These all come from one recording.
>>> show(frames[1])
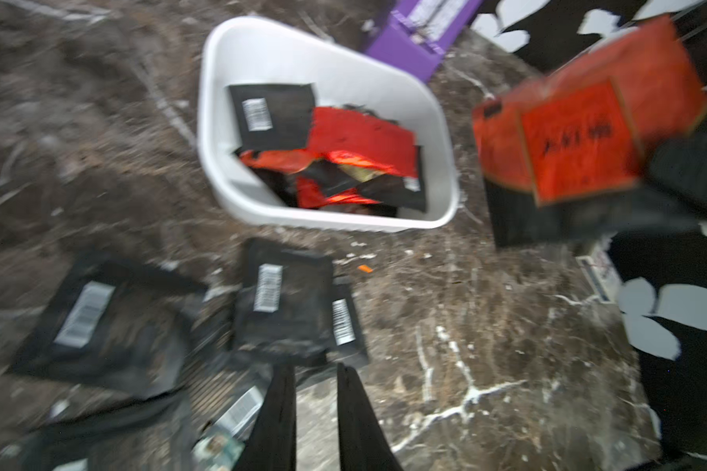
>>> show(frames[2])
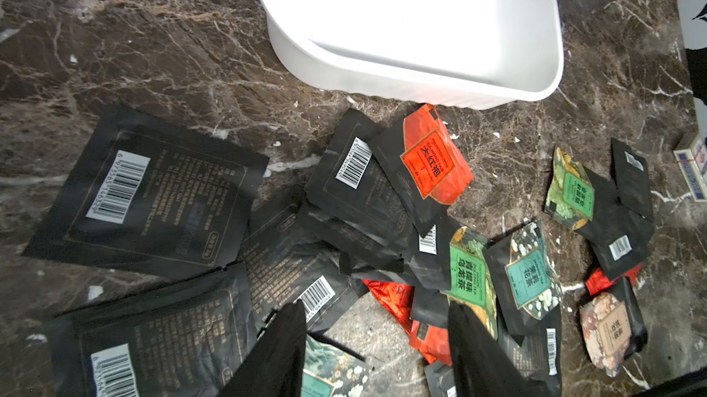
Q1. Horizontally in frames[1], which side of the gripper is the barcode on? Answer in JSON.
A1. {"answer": "left"}

